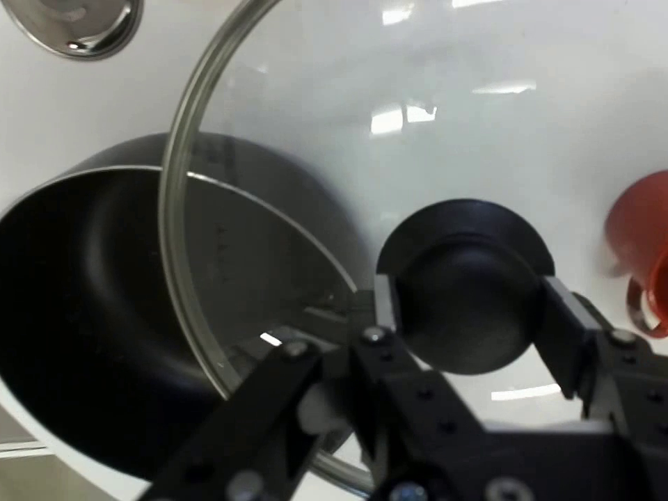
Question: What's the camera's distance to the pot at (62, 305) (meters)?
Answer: 0.40 meters.

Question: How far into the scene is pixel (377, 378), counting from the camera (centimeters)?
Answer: 11 centimeters.

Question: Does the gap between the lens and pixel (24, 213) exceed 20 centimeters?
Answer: Yes.

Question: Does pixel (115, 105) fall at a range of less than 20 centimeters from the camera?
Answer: No.

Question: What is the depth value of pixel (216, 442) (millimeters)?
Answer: 91 millimeters.

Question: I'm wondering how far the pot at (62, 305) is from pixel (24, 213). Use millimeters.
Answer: 119 millimeters.

